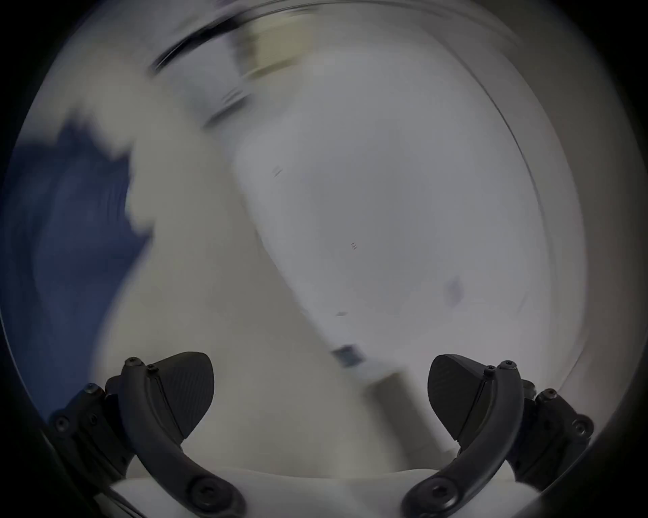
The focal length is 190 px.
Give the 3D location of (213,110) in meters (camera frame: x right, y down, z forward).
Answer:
(-0.714, -0.967, 0.847)

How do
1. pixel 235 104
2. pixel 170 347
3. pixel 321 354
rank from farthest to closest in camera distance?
pixel 235 104, pixel 321 354, pixel 170 347

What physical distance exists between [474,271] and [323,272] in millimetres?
1148

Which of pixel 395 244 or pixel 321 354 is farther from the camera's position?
pixel 395 244

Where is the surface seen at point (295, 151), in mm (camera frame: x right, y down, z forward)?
(-184, -687, 1088)

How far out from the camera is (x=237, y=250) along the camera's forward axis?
671 millimetres

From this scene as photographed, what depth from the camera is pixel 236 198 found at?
0.931 m

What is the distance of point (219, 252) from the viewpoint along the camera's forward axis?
0.538 m

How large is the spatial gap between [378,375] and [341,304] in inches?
24.98

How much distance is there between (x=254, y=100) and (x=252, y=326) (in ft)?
4.905

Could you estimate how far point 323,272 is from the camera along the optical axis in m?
1.162

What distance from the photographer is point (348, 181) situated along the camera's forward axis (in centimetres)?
111.2

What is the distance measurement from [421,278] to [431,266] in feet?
0.364

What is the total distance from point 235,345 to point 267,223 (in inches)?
34.12

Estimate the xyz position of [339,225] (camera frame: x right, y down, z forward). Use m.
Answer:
(0.091, -0.206, 1.138)

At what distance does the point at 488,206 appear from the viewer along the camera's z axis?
1.125 metres

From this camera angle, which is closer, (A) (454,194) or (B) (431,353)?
(A) (454,194)

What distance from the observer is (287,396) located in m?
0.419

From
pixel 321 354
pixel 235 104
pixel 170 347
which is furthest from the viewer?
pixel 235 104

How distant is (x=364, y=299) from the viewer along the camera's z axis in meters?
1.184

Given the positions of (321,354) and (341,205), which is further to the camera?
(341,205)

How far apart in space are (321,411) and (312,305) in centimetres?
72.8

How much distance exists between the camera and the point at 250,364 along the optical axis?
0.388 meters
